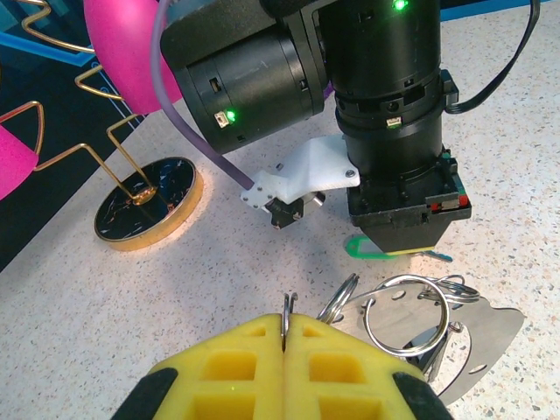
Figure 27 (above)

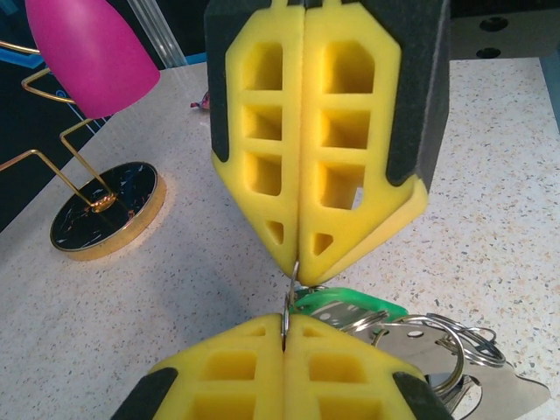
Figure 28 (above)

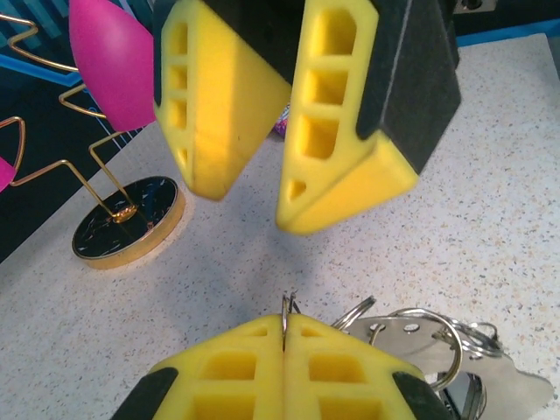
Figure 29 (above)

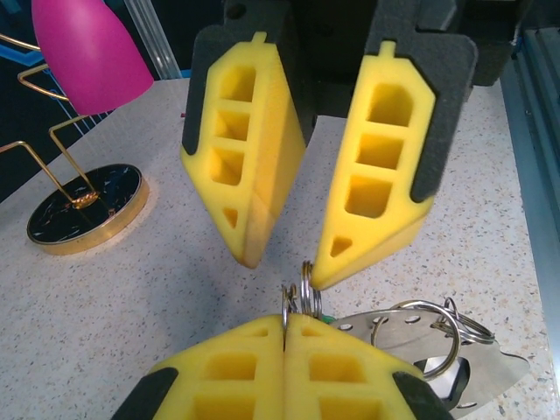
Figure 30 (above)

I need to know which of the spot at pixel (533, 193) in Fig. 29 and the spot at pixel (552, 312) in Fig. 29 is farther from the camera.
spot at pixel (533, 193) in Fig. 29
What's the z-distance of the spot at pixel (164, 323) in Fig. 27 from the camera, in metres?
0.327
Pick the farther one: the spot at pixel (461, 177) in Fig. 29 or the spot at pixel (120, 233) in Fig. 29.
spot at pixel (120, 233) in Fig. 29
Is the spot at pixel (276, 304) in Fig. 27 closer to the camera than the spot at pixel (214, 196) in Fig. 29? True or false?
False
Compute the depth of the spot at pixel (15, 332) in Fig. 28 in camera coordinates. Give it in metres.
0.362
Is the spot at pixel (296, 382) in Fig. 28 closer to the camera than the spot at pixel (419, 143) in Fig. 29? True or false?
True
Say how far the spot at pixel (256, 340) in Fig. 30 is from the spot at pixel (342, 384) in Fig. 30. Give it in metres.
0.022
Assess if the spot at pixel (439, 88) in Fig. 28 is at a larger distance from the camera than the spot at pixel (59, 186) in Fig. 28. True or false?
False
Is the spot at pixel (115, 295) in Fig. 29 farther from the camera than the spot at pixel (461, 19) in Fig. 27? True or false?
False
